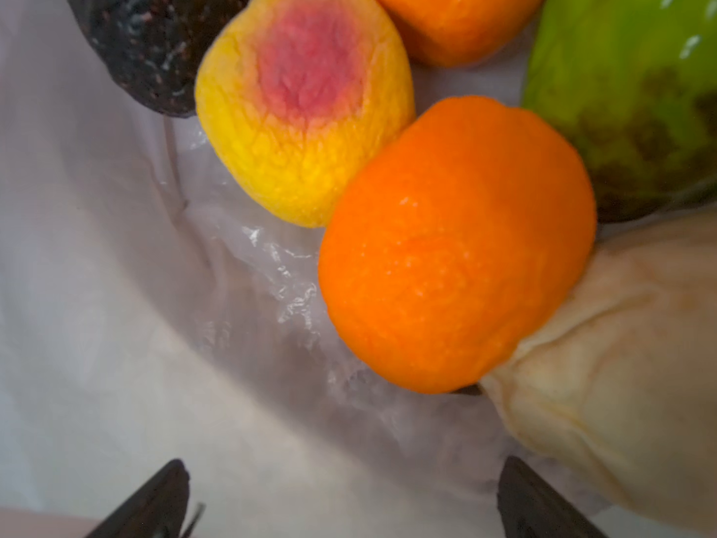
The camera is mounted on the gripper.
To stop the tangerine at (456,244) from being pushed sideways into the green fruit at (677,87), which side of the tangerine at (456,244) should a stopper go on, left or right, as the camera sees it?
right
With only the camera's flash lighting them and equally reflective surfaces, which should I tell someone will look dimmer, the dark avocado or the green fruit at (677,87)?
the dark avocado
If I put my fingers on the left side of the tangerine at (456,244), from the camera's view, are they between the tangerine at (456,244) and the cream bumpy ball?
no
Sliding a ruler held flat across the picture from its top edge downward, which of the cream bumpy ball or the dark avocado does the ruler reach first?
the dark avocado
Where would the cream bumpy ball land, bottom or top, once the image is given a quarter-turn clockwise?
bottom
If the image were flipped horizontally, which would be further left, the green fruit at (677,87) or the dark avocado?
the green fruit
